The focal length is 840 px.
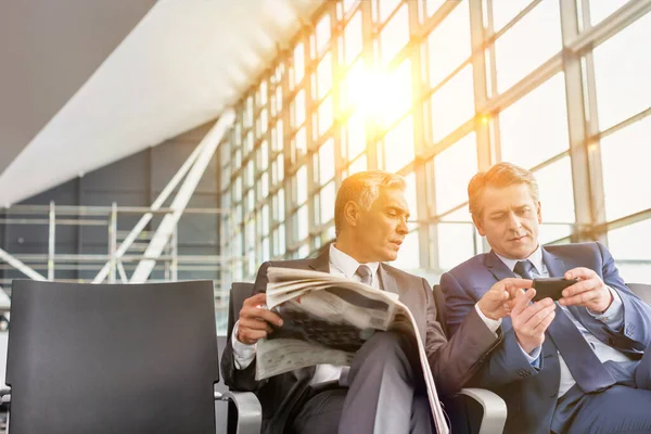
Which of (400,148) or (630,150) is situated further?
(400,148)

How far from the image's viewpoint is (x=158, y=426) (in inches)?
98.0

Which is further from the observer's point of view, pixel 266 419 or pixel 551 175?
pixel 551 175

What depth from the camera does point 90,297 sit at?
2.58 meters

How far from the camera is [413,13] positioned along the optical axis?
942 centimetres

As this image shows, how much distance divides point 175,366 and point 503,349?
1.07 meters

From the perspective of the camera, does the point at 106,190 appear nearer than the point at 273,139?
No

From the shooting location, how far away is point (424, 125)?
30.2 feet

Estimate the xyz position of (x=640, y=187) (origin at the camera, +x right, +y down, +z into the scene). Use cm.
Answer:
(223, -21, 591)

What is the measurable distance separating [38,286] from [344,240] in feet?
3.02

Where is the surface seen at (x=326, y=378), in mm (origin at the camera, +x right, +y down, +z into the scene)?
(2, 453, 2348)

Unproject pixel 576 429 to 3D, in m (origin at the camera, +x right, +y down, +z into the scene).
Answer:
(0.62, 0.52, 2.05)

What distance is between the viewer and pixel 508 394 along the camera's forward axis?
2092 mm

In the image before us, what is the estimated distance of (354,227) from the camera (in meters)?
2.50

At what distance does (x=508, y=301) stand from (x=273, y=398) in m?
0.76

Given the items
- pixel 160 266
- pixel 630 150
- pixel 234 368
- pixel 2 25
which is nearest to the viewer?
pixel 234 368

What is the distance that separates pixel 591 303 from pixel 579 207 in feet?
15.3

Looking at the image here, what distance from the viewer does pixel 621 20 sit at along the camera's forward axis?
19.3 feet

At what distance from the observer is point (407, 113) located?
9.59m

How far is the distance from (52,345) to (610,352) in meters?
1.57

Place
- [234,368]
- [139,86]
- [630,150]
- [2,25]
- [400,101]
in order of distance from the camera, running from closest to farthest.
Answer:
[234,368]
[630,150]
[2,25]
[400,101]
[139,86]

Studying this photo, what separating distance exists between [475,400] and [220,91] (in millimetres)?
15970

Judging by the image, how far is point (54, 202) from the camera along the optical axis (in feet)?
59.4
